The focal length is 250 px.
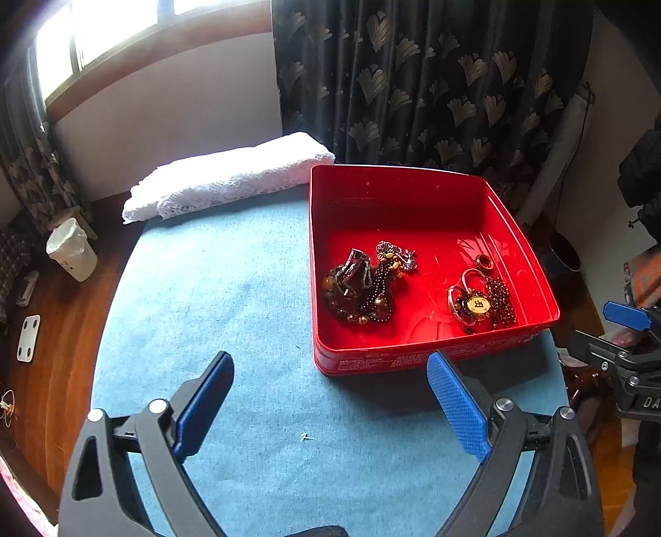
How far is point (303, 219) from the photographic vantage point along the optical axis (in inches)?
12.65

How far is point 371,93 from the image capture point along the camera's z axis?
0.643 meters

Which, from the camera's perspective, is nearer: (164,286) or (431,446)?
(431,446)

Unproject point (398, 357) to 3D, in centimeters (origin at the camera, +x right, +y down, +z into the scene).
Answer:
(5.2, 5.7, 17.9)

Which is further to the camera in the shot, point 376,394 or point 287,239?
point 287,239

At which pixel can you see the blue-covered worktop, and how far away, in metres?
(231,289), 0.259 metres

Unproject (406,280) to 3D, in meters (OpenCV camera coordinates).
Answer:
(0.085, -0.001, 0.273)

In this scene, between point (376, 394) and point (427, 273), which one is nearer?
point (376, 394)

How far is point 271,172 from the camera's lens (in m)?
0.323

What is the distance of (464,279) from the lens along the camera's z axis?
27.1cm

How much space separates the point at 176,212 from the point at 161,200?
0.102ft

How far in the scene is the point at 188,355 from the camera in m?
0.215

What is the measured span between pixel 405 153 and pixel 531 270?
79.6 centimetres

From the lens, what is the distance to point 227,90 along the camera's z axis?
62.6 centimetres

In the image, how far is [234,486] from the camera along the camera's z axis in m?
0.149

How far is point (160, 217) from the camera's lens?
0.328 meters

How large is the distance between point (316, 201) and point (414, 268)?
14.9cm

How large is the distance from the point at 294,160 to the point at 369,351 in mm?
285
